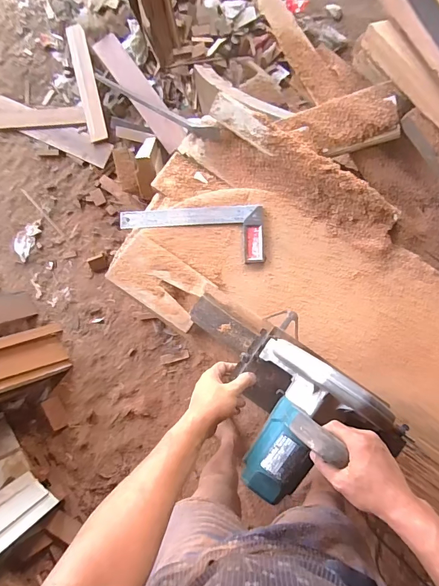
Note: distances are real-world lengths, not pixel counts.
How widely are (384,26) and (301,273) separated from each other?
53.4 cm

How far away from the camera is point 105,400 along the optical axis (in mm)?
1357

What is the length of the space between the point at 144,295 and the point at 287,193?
0.36 m

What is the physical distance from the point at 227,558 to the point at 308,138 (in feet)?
2.68

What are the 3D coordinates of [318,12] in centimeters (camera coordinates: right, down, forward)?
(40.8, -112.4, 157.5)

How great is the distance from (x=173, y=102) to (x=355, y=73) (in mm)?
785

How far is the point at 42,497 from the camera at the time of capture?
1202 millimetres

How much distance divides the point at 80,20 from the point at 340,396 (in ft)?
5.22

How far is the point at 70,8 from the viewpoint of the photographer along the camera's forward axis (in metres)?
1.54

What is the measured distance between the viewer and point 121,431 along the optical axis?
1359 mm

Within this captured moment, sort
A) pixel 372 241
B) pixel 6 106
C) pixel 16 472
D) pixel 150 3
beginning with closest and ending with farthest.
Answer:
pixel 372 241 → pixel 150 3 → pixel 16 472 → pixel 6 106

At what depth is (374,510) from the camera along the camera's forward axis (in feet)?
1.32

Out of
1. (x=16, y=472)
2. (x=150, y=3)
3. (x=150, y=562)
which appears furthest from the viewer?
(x=16, y=472)

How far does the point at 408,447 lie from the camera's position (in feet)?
2.18

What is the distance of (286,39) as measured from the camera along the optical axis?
2.963 ft

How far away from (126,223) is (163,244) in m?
0.11

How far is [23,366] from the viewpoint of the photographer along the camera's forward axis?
1.26 meters

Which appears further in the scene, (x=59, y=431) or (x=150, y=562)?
(x=59, y=431)

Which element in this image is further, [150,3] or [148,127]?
[148,127]

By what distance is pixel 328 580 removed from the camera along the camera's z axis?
1.332 feet

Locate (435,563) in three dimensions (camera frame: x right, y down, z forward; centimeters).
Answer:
(22.8, 28.5, 34.5)

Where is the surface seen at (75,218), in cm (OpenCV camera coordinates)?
(-53.9, -27.2, 145.2)

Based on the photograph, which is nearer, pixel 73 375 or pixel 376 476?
pixel 376 476
